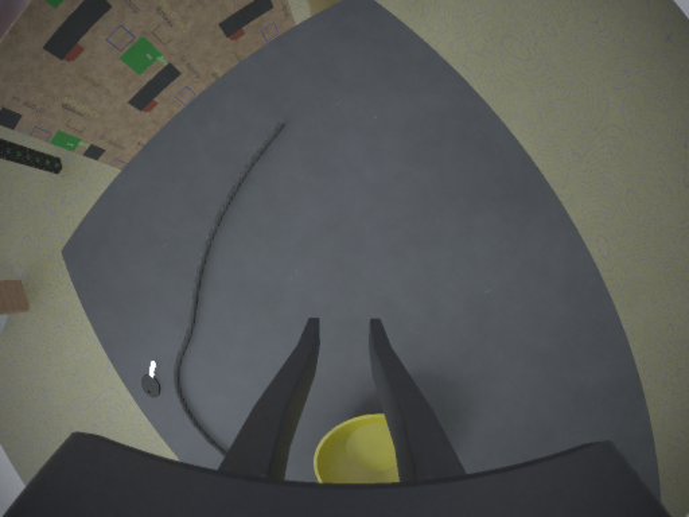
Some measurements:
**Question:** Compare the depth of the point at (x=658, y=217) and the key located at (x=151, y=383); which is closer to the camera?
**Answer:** The key located at (x=151, y=383).

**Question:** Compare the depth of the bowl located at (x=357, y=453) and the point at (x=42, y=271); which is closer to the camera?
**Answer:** The bowl located at (x=357, y=453).

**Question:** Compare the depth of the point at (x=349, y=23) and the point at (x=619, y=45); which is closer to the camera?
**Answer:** The point at (x=349, y=23).

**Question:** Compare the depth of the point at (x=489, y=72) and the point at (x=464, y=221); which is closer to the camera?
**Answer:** The point at (x=464, y=221).

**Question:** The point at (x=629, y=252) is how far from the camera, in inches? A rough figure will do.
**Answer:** 42 inches.

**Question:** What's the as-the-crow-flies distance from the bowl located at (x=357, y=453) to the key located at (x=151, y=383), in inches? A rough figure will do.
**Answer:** 9 inches.

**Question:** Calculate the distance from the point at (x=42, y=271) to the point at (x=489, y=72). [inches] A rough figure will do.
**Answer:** 110 inches.

